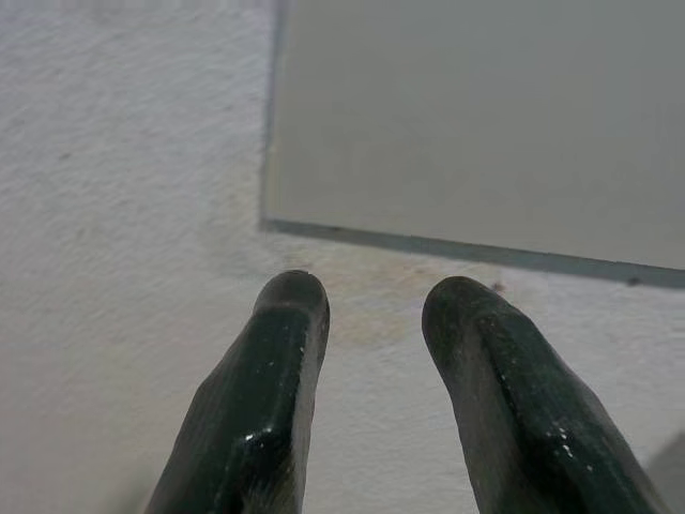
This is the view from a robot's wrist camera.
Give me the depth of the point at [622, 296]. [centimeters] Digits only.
15.7

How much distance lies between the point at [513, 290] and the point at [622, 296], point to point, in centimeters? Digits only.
4.0

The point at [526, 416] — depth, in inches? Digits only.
2.3

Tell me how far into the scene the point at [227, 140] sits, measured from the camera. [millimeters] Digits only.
130

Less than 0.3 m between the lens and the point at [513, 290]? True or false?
true

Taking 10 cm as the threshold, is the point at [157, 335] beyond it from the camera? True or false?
true

